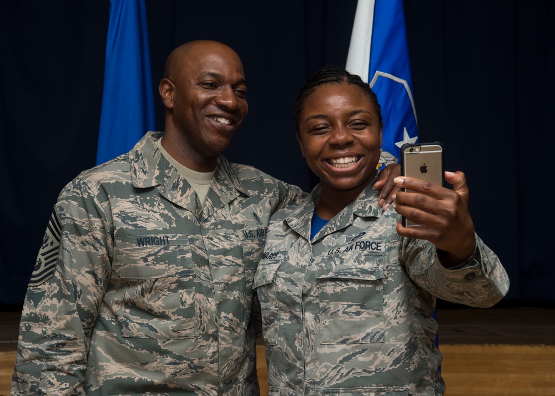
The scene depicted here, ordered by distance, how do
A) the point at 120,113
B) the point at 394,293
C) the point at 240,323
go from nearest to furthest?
the point at 394,293
the point at 240,323
the point at 120,113

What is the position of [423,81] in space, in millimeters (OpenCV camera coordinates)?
(819, -651, 3246)

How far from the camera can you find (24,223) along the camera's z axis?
3.24 metres

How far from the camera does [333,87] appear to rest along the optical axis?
1.48 meters

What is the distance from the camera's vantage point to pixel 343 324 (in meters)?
1.28

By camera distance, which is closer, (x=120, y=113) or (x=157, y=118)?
(x=120, y=113)

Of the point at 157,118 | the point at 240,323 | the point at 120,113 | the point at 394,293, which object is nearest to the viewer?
the point at 394,293

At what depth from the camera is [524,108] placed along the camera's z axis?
329 cm

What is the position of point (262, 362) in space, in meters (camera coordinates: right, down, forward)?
(-0.06, 0.65, 2.27)

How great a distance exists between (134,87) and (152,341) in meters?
1.16

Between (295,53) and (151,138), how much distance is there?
1.68 m

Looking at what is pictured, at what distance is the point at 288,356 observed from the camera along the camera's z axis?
4.38 feet

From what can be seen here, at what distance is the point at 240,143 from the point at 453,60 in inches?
51.0

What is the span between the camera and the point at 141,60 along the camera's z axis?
90.7 inches

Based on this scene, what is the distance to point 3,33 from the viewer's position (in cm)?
322

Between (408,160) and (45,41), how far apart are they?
2805 millimetres

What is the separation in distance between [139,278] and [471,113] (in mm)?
2428

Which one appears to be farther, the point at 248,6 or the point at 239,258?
the point at 248,6

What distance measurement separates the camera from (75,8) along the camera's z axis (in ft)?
10.6

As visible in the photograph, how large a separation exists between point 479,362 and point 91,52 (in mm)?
2502

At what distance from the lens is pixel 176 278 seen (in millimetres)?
1451

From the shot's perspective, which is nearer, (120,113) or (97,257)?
(97,257)

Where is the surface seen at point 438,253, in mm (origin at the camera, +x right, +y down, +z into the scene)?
(305, 105, 1097)
